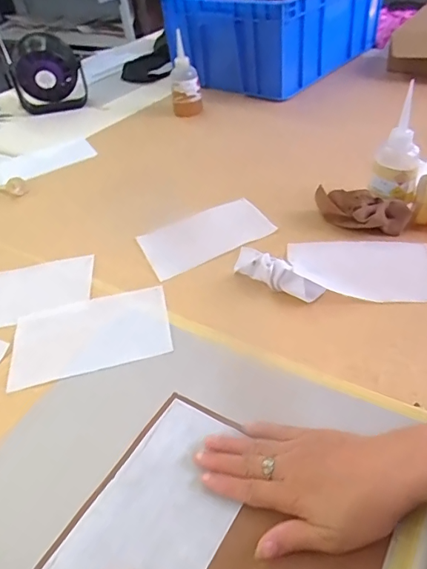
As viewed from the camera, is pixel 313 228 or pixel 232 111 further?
pixel 232 111

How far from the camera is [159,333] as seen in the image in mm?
516

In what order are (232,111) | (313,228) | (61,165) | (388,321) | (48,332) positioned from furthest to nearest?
(232,111)
(61,165)
(313,228)
(48,332)
(388,321)

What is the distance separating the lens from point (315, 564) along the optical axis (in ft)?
1.068

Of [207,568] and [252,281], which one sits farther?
[252,281]

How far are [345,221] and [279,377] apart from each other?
0.815ft

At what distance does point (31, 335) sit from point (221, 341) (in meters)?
0.225

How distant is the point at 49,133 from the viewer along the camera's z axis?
3.223 ft

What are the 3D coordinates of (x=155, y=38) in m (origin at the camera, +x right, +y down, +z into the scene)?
(-0.176, -0.747, 1.346)

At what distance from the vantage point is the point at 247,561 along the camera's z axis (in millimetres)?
339

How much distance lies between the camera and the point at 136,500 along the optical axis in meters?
0.390

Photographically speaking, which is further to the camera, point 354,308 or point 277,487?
point 354,308

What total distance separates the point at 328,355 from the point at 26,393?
31.6cm

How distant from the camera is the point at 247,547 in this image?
346 mm

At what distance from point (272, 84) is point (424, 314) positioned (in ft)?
2.334

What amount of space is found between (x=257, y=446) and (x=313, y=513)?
3.02 inches

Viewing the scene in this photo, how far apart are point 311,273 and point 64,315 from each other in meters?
0.304

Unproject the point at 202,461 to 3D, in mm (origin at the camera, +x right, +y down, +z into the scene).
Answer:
(-10, 153, 397)

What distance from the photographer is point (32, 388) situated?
1.590ft

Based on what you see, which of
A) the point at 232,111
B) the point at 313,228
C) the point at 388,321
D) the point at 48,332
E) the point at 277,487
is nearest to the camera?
the point at 277,487

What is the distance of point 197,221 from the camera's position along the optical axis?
665mm

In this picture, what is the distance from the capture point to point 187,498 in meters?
0.384

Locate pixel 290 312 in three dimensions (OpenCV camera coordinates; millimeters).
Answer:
(87, 31, 510)
